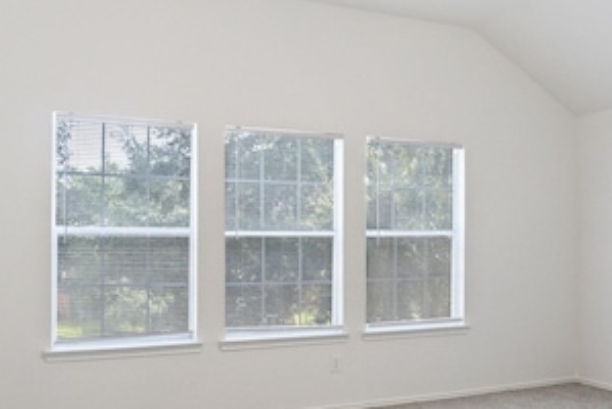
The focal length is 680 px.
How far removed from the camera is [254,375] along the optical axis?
4830mm

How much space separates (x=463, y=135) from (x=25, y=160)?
3.21m

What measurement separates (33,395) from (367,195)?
264cm

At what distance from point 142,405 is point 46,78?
2155mm

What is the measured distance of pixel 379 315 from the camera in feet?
17.3

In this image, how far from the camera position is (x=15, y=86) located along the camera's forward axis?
14.8 ft

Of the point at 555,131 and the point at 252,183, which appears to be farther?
the point at 555,131

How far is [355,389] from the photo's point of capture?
507cm

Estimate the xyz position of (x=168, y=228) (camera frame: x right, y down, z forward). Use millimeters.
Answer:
(-905, 173, 4788)

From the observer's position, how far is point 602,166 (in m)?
5.73

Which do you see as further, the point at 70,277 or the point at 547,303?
the point at 547,303

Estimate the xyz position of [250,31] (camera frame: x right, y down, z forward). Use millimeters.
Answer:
(-362, -1203, 5027)

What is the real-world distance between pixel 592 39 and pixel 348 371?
10.1 feet

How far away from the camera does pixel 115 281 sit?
4663 mm

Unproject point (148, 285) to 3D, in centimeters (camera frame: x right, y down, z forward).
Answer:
(-103, 56, 472)

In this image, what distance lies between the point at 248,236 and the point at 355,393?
1.44 m

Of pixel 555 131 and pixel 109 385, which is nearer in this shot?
pixel 109 385

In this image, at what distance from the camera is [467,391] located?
17.7 ft

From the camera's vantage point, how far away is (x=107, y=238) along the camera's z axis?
4651 mm

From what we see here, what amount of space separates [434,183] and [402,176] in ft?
1.03

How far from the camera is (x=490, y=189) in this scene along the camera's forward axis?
563cm
